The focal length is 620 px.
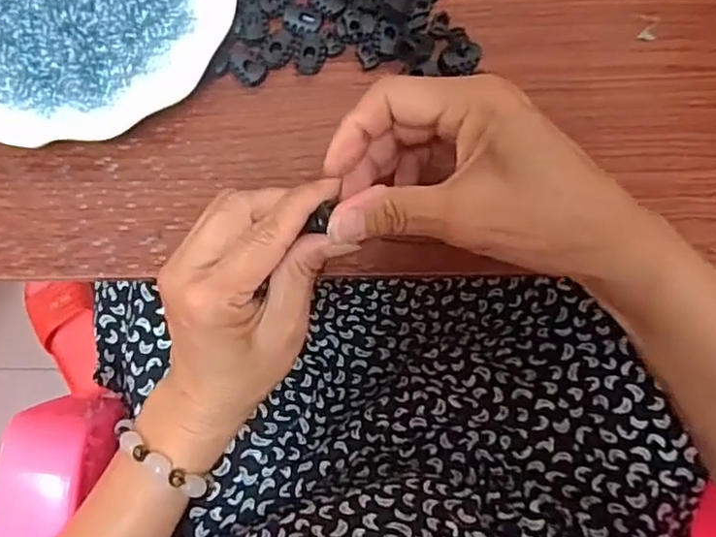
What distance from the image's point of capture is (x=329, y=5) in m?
0.351

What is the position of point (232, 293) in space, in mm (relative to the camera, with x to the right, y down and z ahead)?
(-56, 10, 263)

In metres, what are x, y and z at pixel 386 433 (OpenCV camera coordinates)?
(0.015, 0.120, 0.475)

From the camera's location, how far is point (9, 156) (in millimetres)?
312

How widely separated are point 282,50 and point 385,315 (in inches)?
11.04

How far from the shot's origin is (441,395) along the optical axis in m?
0.481

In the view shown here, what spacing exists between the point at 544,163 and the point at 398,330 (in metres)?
0.309

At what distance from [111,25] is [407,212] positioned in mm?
187

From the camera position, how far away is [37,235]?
1.026 ft

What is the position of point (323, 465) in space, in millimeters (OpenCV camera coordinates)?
(-28, 135, 439)

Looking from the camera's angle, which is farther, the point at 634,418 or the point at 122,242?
the point at 634,418

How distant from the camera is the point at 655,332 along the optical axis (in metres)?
0.290

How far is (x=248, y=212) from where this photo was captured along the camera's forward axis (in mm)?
280

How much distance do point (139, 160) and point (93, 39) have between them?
0.226ft

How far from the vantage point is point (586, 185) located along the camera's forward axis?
0.862ft

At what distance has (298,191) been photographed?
0.929 feet

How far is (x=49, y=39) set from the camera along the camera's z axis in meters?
0.293

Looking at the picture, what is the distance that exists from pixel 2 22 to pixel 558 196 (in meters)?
0.279

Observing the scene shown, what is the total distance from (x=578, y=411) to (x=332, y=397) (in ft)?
0.557

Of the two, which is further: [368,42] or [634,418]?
[634,418]
